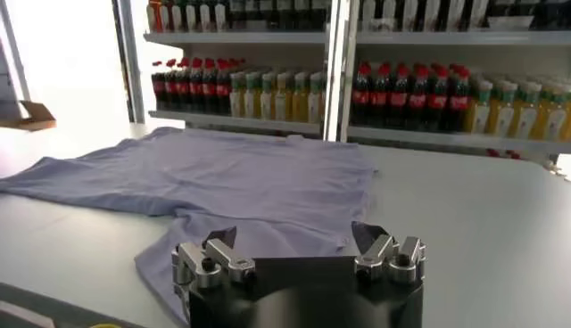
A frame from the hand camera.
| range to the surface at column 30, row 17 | 1.889 m. |
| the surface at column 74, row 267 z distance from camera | 0.278 m. |
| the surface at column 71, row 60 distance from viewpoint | 1.922 m. |
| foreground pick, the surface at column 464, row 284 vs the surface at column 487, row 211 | The surface at column 464, row 284. |
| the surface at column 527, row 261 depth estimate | 0.293 m. |
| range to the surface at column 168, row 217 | 0.359 m. |
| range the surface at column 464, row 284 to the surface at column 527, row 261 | 0.086 m. |
